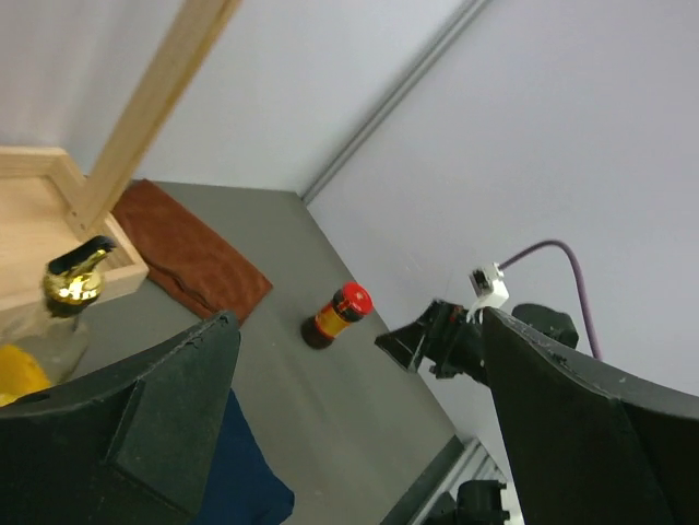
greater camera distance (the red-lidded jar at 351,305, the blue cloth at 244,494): red-lidded jar
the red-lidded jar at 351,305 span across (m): 0.052
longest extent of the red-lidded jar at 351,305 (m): 0.148
